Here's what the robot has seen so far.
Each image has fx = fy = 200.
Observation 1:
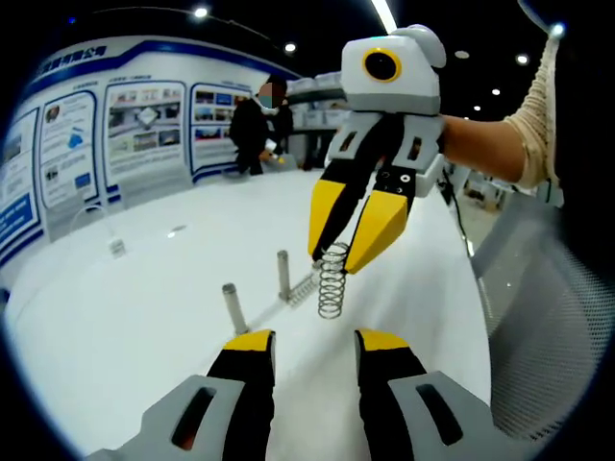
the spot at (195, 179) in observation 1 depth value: 199.0 centimeters
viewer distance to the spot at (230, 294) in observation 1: 14.8 centimeters
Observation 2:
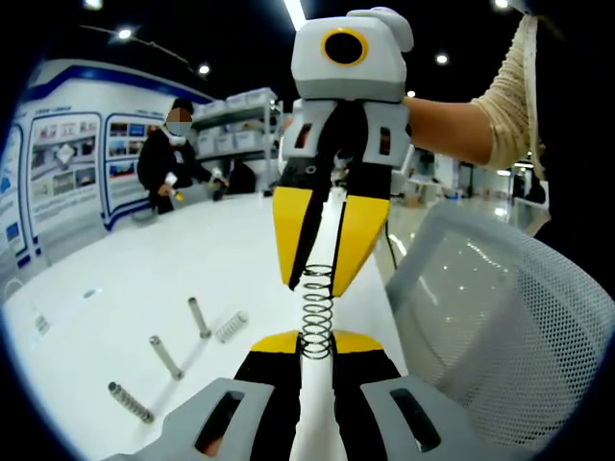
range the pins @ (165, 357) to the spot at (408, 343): 27.1 centimeters
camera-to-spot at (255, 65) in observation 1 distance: 207.7 centimeters
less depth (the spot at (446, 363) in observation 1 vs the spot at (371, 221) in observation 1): the spot at (371, 221) in observation 1
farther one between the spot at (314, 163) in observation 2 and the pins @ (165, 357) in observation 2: the pins @ (165, 357) in observation 2
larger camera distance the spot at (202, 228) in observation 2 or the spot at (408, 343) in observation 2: the spot at (202, 228) in observation 2
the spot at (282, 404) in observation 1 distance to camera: 11.0 centimeters
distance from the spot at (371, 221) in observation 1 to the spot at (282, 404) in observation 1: 14.1 centimeters
